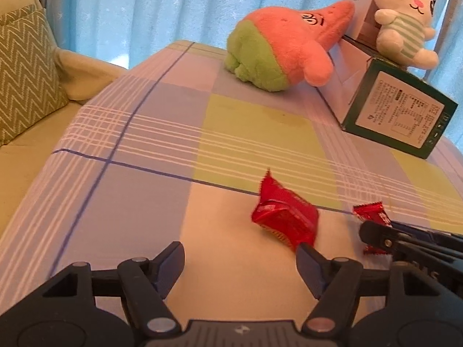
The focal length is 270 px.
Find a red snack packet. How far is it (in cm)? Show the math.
Position in the image: (281, 212)
Edge pixels: (259, 195), (316, 235)
Size in pixels = √((316 − 259)² + (235 − 195)²) = 70 px
Physical size ≈ 5.2 cm
Distance = focal length × physical size ÷ size in pixels = 270 × 5.2 ÷ 70 = 20.1 cm
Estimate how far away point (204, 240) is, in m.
0.19
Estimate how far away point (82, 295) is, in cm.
6.8
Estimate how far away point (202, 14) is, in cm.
67.6
